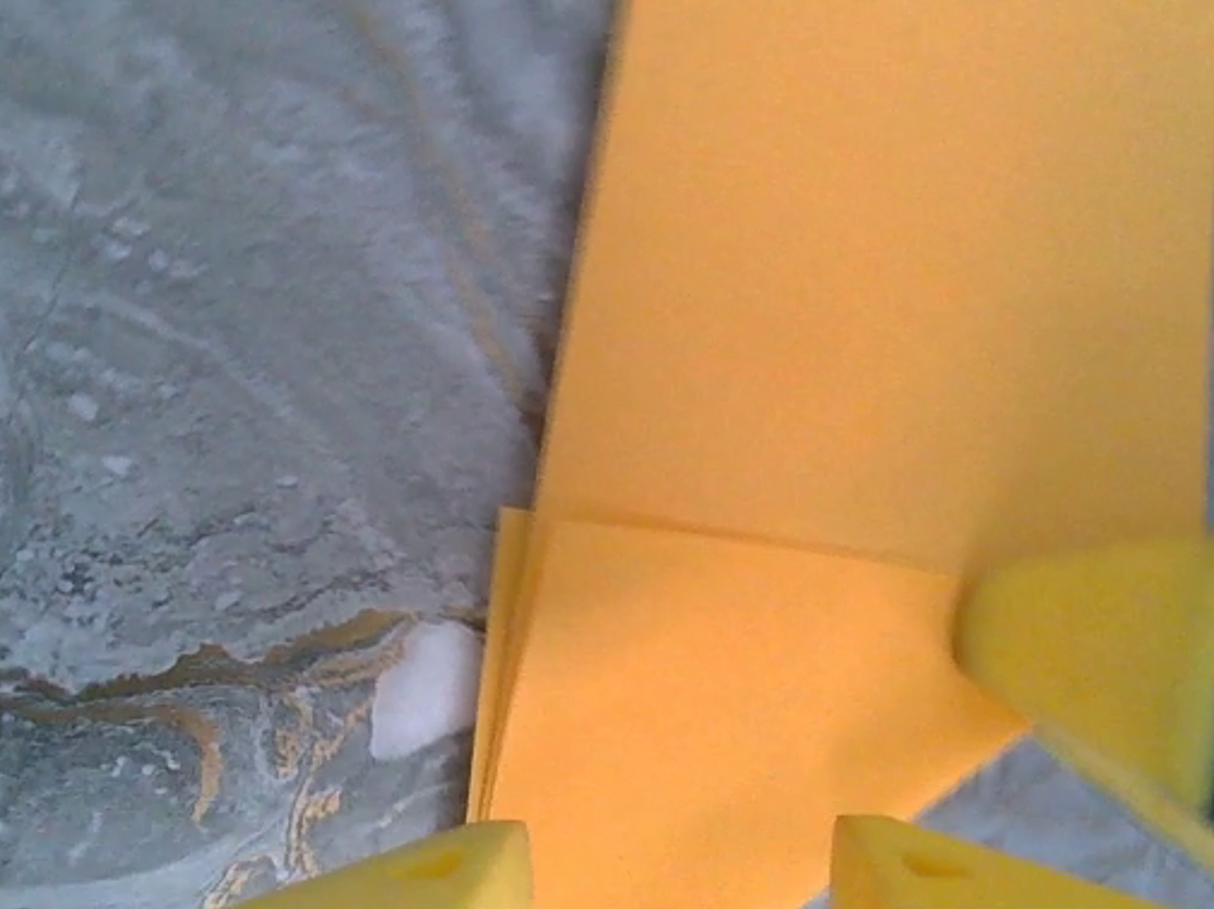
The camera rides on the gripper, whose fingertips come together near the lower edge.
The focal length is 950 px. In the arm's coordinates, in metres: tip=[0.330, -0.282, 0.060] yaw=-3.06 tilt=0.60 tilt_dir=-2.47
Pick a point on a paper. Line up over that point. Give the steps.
Paper: at (893, 323)
Where the gripper would land: (533, 743)
Gap right in the picture ≈ 0.056 m
Gap up in the picture ≈ 0.058 m
Picture right, in the arm's axes = (cos(yaw), sin(yaw)) = (cos(-3.06), sin(-3.06)) = (-0.997, -0.082)
Picture up, in the arm's axes = (-sin(yaw), cos(yaw)) = (0.082, -0.997)
Move = gap right × picture right + gap up × picture up = 0.056 × (-0.997, -0.082) + 0.058 × (0.082, -0.997) = (-0.051, -0.062) m
Goal = tip + move = (0.330, -0.282) + (-0.051, -0.062) = (0.279, -0.344) m
Distance to move = √((-0.051)² + (-0.062)²) = 0.080 m
Lined up already (within 0.02 m)? 0.080 ≥ 0.02, so no
